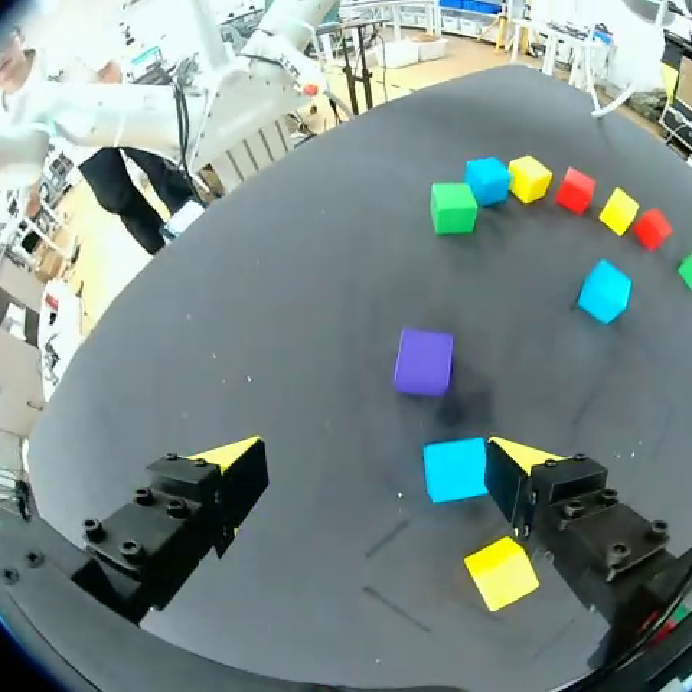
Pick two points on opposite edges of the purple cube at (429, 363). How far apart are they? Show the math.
True span ≈ 2.9 cm
Edges: (396, 359), (450, 367)
Span in the image = √((450 - 396)² + (367 - 359)²) = 55 px
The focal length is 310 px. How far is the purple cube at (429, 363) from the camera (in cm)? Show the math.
Distance = focal length · true span / span in the image = 310 · 2.9 / 55 = 16.3 cm
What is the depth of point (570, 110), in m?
0.325
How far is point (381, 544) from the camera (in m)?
0.149
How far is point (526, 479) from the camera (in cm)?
6.9
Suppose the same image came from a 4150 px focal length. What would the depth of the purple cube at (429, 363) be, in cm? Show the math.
Distance = focal length · true span / span in the image = 4150 · 2.9 / 55 = 218.8 cm
